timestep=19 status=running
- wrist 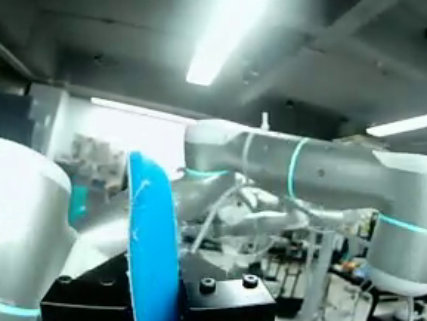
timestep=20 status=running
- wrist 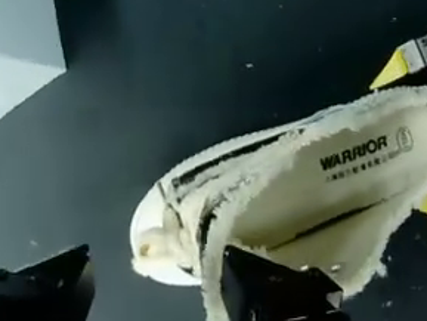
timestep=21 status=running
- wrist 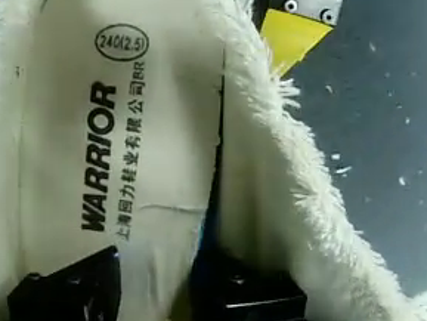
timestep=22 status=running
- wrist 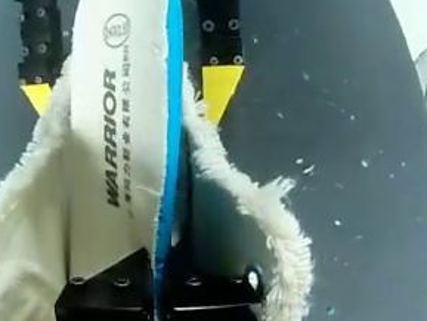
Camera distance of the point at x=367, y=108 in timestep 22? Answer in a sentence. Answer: The picture puts the point at x=367, y=108 in timestep 22 at a depth of 0.18 meters.
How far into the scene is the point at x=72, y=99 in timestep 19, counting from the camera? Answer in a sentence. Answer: The scene depth at the point at x=72, y=99 in timestep 19 is 4.35 meters.
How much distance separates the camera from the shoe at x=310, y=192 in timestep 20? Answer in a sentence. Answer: Seen from the camera, the shoe at x=310, y=192 in timestep 20 lies at a depth of 0.22 meters.
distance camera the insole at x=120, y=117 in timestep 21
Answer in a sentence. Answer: From the lens, the insole at x=120, y=117 in timestep 21 is about 0.09 meters away.
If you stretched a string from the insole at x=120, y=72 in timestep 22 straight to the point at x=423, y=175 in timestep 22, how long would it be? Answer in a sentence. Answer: From the insole at x=120, y=72 in timestep 22 to the point at x=423, y=175 in timestep 22 it is 0.19 meters.
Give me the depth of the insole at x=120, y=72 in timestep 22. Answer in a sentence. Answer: The range from the camera to the insole at x=120, y=72 in timestep 22 is 0.09 meters.
